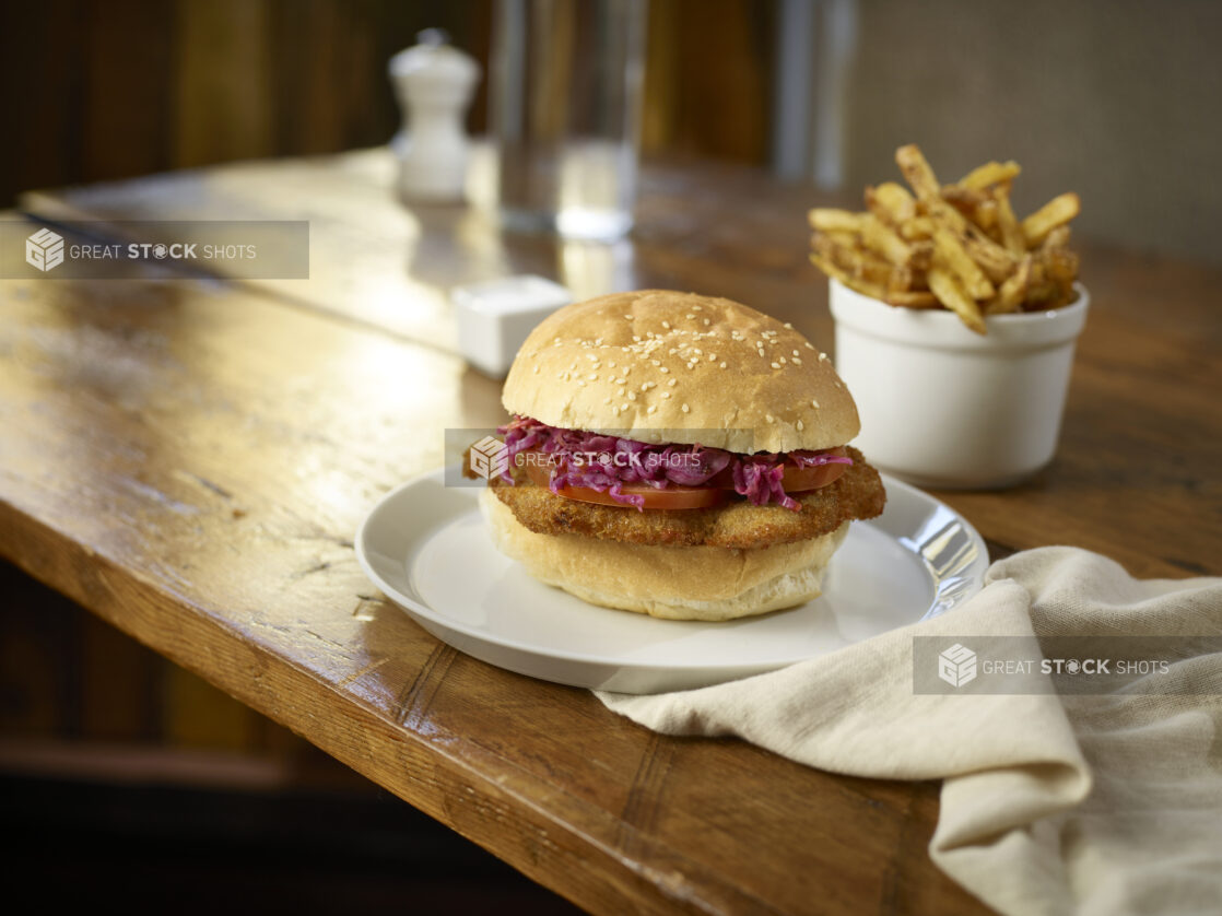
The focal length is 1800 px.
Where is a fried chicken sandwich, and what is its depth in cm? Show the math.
Location: (679, 459)
Edge pixels: (503, 430), (883, 496)
Size in pixels = sqrt((883 - 503)^2 + (496 - 430)^2) = 386 px
Real size ≈ 12.7 cm
Distance = focal length * real size / size in pixels = 1800 * 12.7 / 386 = 59.2 cm
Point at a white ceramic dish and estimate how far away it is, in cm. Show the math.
Location: (639, 646)
Edge pixels: (365, 573), (972, 592)
Size in pixels = sqrt((972 - 365)^2 + (592 - 573)^2) = 607 px
Real size ≈ 20.3 cm
Distance = focal length * real size / size in pixels = 1800 * 20.3 / 607 = 60.2 cm
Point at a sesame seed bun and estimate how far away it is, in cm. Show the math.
Location: (681, 375)
Edge pixels: (517, 355), (852, 399)
Size in pixels = sqrt((852 - 517)^2 + (399 - 355)^2) = 338 px
Real size ≈ 11.1 cm
Distance = focal length * real size / size in pixels = 1800 * 11.1 / 338 = 59.1 cm
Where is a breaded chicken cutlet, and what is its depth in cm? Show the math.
Location: (707, 520)
Edge pixels: (517, 517), (880, 509)
Size in pixels = sqrt((880 - 517)^2 + (517 - 509)^2) = 363 px
Real size ≈ 11.8 cm
Distance = focal length * real size / size in pixels = 1800 * 11.8 / 363 = 58.5 cm
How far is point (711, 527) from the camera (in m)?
0.587
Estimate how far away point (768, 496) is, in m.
0.590
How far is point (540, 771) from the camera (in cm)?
52.3
